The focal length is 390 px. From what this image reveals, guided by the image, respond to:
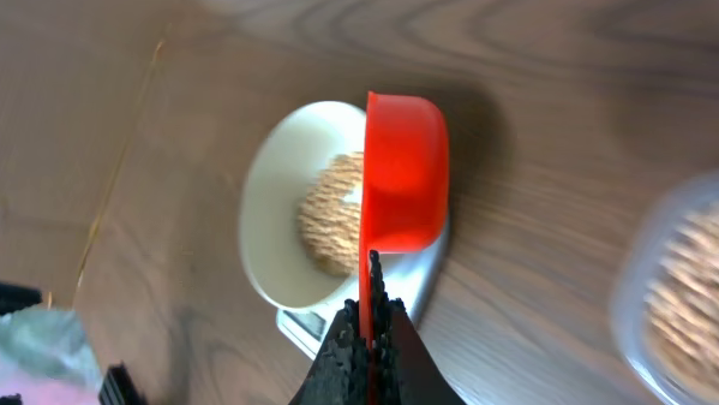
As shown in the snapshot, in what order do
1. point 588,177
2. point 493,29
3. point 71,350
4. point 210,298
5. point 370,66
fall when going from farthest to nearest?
point 71,350
point 210,298
point 370,66
point 493,29
point 588,177

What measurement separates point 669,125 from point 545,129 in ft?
0.251

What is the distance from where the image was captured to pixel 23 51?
74.2 cm

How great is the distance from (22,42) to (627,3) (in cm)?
97.0

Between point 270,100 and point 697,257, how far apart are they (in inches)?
19.60

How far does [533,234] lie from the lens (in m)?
0.291

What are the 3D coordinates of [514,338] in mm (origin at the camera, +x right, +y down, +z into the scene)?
(114, 99, 285)

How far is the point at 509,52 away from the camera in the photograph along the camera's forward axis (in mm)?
333

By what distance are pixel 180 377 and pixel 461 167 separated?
0.495 m

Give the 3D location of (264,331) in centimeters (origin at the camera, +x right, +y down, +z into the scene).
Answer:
(-11.2, 15.2, 46.2)

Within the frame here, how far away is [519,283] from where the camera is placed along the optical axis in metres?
0.291

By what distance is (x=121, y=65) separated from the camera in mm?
848

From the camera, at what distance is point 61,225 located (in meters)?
0.874

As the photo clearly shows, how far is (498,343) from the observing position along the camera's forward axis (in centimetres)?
29.2

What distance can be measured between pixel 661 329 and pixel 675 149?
0.410 ft

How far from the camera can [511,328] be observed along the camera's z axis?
0.944ft

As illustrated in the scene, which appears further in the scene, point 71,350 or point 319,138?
point 71,350

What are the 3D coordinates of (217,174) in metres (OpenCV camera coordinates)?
(-0.219, -0.043, 0.604)

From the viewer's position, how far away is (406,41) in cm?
41.0

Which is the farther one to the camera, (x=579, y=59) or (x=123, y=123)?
(x=123, y=123)

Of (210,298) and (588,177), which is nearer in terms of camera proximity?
(588,177)

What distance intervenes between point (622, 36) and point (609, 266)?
0.544 ft

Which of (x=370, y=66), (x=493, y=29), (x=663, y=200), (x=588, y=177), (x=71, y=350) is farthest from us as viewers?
(x=71, y=350)
